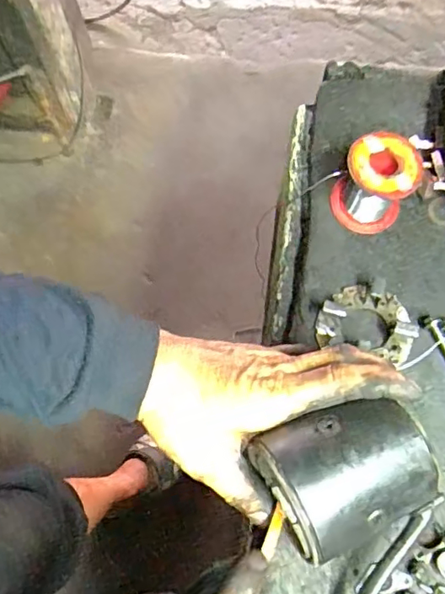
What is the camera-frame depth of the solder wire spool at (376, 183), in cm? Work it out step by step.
Edges: (398, 134), (356, 234)
True size across the view ≈ 8.2 cm
Size in pixels = √((398 − 356)² + (234 − 134)²) = 108 px
Focal length ≈ 560 px
Depth = focal length × true size / size in pixels = 560 × 8.2 / 108 = 42.5 cm
